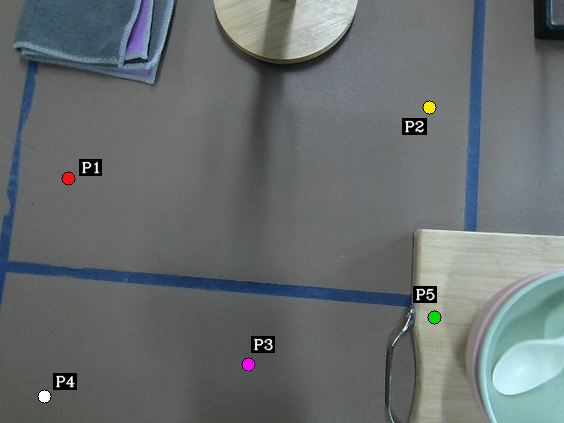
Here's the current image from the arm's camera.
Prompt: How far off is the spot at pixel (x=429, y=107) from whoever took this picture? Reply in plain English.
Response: Close to 355 mm.

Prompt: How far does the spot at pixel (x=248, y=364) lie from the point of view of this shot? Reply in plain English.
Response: It's about 340 mm away.

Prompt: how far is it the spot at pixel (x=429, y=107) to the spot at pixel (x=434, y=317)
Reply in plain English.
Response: 178 mm

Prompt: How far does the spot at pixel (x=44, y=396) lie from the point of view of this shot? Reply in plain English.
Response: It's 345 mm away.

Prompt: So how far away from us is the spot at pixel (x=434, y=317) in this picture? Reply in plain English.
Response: Depth: 321 mm.

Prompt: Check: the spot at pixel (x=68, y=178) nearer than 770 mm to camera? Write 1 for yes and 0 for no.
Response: 1

